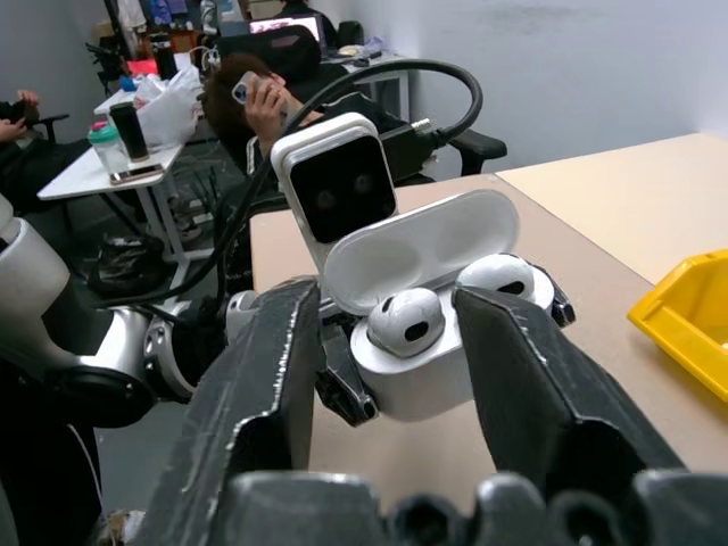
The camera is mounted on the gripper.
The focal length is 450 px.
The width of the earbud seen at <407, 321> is 20 mm.
